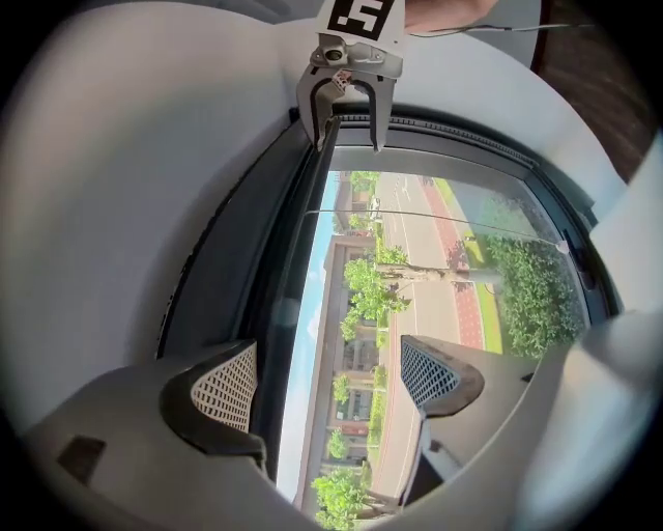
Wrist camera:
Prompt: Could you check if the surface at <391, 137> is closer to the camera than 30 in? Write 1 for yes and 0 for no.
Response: 1

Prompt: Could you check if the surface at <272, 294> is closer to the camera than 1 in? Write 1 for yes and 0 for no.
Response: 0

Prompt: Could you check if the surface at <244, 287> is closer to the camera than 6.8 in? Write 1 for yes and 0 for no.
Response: 1

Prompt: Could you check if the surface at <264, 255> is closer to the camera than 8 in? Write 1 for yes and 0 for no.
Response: 1

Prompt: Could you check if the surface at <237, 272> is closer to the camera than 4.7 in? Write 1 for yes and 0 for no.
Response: 1

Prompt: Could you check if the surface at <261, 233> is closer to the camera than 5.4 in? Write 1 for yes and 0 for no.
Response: 1

